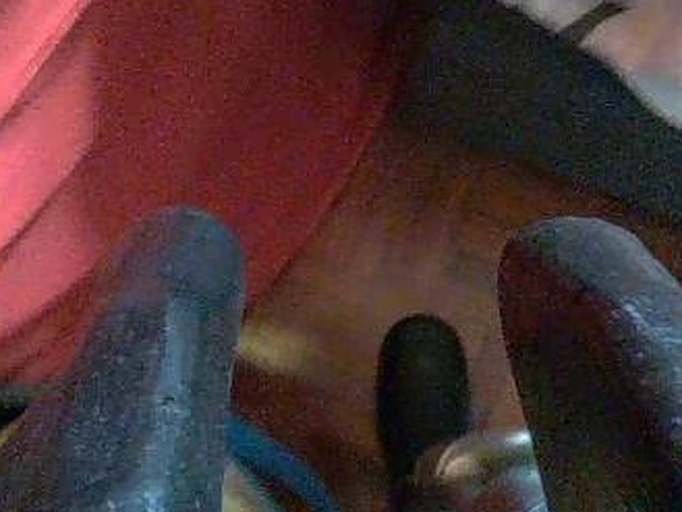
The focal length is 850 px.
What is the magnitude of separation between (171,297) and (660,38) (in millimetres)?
277

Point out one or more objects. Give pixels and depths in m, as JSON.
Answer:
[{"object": "wooden floor", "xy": [351, 272], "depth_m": 0.686}]

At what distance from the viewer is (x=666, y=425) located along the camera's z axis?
66 millimetres

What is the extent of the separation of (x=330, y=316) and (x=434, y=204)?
4.95 inches

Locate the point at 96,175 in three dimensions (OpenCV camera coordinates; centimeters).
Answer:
(-9.9, -3.2, 33.2)

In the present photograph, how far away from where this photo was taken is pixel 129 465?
0.198ft

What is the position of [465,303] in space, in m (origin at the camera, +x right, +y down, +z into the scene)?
(0.100, 0.039, 0.685)

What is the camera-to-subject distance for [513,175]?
2.271 ft

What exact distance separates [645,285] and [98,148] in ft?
0.901

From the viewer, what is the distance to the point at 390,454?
0.646 m

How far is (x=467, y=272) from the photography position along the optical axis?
2.250ft

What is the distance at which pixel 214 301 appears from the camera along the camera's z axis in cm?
8.1

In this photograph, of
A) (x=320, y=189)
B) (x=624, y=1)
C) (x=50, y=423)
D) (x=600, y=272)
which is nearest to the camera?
(x=50, y=423)

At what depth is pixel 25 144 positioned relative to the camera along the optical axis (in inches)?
10.69

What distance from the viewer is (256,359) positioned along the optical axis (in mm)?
679

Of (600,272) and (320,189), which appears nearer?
(600,272)

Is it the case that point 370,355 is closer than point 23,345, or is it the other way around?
point 23,345
